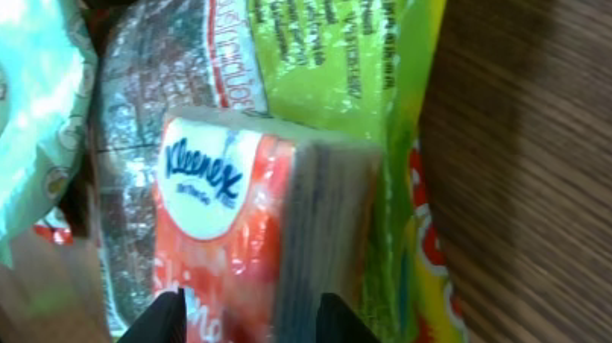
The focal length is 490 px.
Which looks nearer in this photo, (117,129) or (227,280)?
(227,280)

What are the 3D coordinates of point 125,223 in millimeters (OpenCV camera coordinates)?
(-63, 18, 166)

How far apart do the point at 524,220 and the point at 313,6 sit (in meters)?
0.075

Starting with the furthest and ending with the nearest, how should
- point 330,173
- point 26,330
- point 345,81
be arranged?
point 26,330 > point 345,81 > point 330,173

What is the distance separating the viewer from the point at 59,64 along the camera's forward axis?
15.9 centimetres

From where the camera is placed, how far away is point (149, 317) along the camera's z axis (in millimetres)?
79

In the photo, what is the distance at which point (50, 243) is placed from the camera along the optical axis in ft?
0.789

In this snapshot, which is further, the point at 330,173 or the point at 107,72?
the point at 107,72

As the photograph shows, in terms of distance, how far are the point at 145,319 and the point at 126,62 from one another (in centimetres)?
10.5

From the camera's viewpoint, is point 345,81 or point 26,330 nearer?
point 345,81

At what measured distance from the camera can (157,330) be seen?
75 millimetres

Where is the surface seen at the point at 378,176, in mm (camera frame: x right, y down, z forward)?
(15, 1, 105)

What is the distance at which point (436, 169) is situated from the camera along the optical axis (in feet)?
0.458

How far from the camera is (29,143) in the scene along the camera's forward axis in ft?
0.522

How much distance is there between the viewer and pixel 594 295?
0.412 ft

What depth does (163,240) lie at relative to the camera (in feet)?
0.374

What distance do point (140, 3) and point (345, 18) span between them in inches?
3.41

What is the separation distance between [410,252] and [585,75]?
58 mm

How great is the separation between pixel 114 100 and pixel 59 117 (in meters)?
0.020

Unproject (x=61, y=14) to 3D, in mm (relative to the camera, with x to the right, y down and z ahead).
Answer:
(-80, -52, 151)

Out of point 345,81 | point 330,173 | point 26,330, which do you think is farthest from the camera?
point 26,330

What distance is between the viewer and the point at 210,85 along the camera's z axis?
137 mm

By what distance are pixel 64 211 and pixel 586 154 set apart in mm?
211
